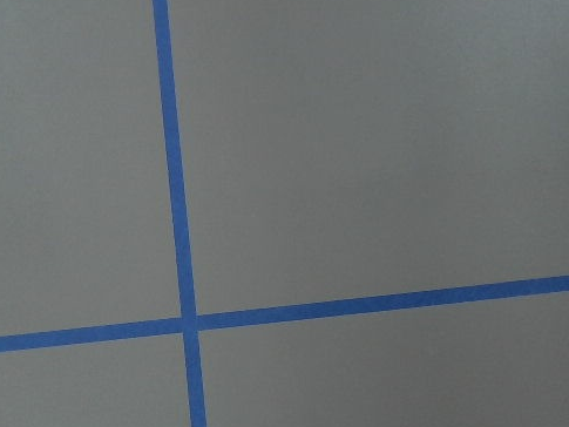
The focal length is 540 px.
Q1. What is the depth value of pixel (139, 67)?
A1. Pixel (139, 67) sits about 37.9 centimeters away.

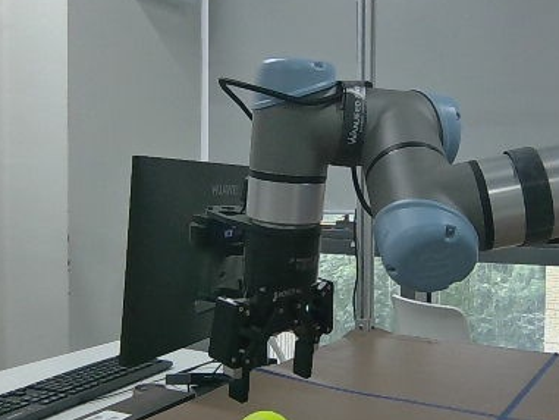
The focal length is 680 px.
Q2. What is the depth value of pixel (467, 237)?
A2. Pixel (467, 237) sits about 49.5 centimeters away.

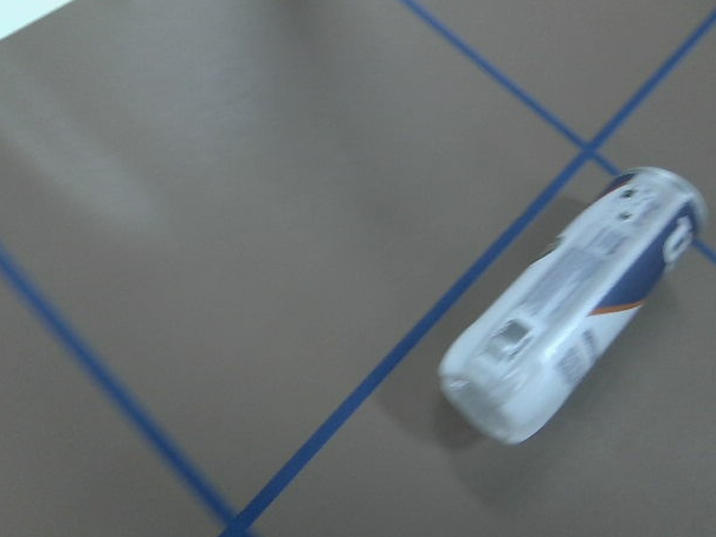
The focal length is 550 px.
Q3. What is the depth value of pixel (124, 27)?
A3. Pixel (124, 27) sits about 45.7 centimeters away.

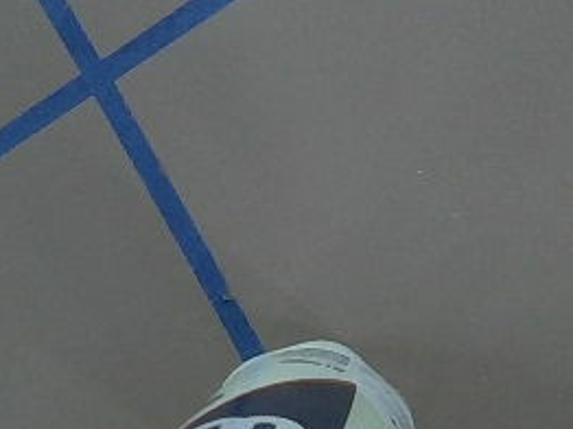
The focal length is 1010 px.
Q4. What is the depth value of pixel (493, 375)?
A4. Pixel (493, 375) sits about 39.2 centimeters away.

